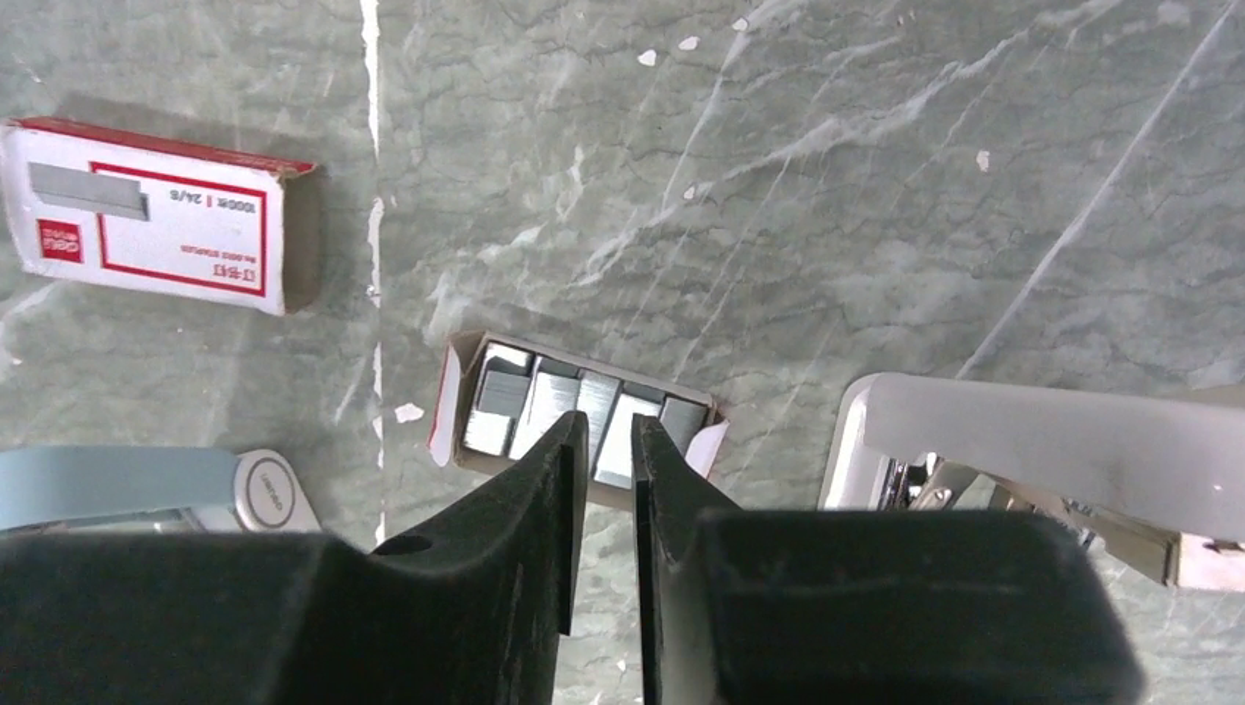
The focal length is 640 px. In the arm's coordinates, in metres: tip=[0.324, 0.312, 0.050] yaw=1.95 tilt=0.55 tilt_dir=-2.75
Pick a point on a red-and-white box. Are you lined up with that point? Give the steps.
Red-and-white box: at (149, 213)
Spot straight below the gripper: (616, 368)
Error right in the image ≈ -0.115 m
Error up in the image ≈ 0.047 m
Image right, in the arm's axes = (cos(yaw), sin(yaw)) = (cos(1.95), sin(1.95)) = (-0.370, 0.929)
Image up, in the arm's axes = (-sin(yaw), cos(yaw)) = (-0.929, -0.370)
Move = error right × image right + error up × image up = -0.115 × (-0.370, 0.929) + 0.047 × (-0.929, -0.370) = (-0.001, -0.124) m
Target = tip + move = (0.324, 0.312) + (-0.001, -0.124) = (0.323, 0.188) m
Distance to move = √((-0.001)² + (-0.124)²) = 0.124 m
Lined up (within 0.02 m)? 0.124 ≥ 0.02, so no
